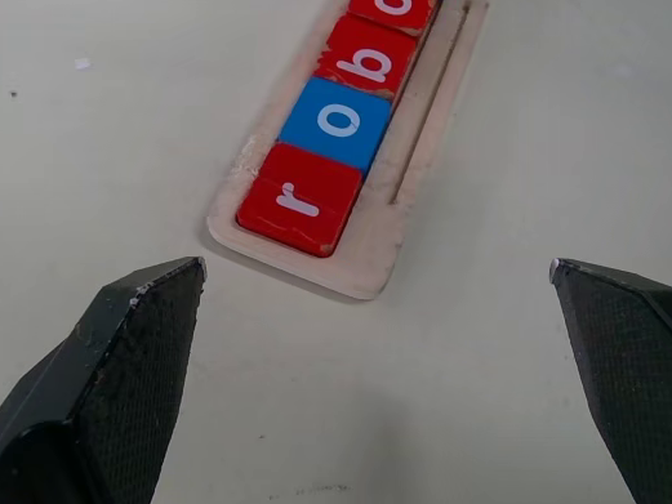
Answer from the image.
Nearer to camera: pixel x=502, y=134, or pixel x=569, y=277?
pixel x=569, y=277
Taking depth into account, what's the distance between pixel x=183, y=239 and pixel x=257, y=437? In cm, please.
6.4 centimeters
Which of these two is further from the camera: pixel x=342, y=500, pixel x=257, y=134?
pixel x=257, y=134
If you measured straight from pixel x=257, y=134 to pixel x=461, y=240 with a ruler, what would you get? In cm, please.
7.7 centimeters
